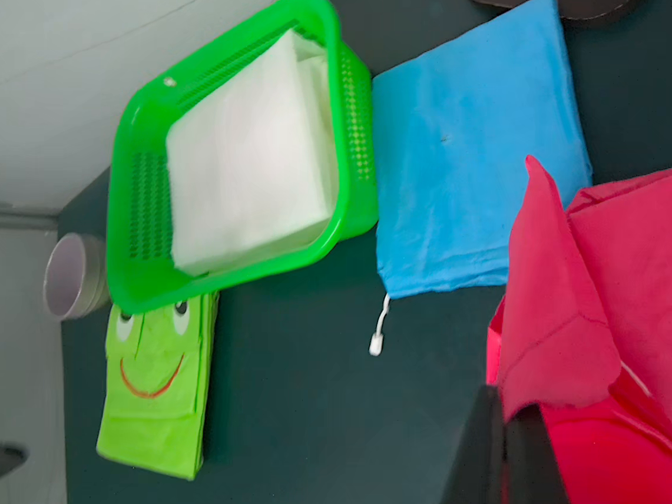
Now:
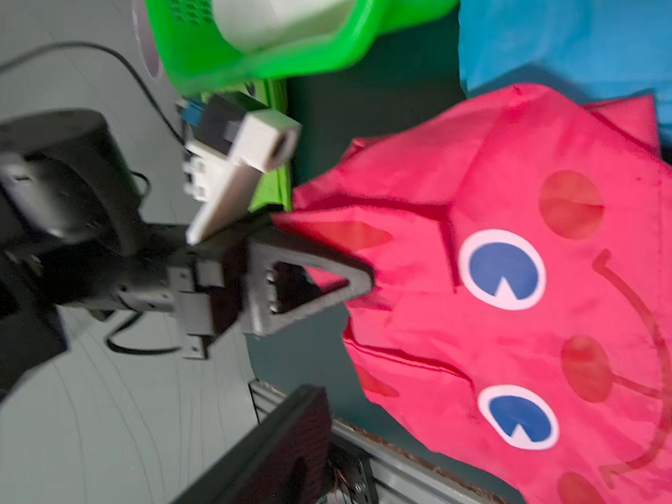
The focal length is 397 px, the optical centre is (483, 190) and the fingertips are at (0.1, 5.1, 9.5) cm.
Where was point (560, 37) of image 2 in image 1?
[436, 233]
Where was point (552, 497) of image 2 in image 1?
out of view
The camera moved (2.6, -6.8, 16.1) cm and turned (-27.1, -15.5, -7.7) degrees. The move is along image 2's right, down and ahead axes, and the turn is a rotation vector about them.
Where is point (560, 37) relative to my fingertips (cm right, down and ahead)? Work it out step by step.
In image 1: (436, 233)
Lens distortion: small
Corrected for the turn = (436, 233) rotated by (27.1, 15.5, 7.7) degrees = (554, 38)
Disparity in x = 554 - 560 = -6 px, too small to triangulate
Estimated depth: about 19.9 cm
Right of the camera: about 3.8 cm
Down from the camera: about -7.1 cm
From the fingertips = (right, down, depth) - fingertips = (3.8, -7.1, 19.9) - (0.1, 5.1, 9.5) = (3.7, -12.2, 10.4) cm
Is that point where the fingertips would close? no
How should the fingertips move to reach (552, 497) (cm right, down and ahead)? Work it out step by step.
In image 1: out of view, so can't triangulate
Estimated depth: about 26.5 cm
Right of the camera: about 4.6 cm
Down from the camera: about 19.2 cm
From the fingertips = (right, down, depth) - fingertips = (4.6, 19.2, 26.5) - (0.1, 5.1, 9.5) = (4.5, 14.1, 17.0) cm
Is that point where the fingertips would close? no
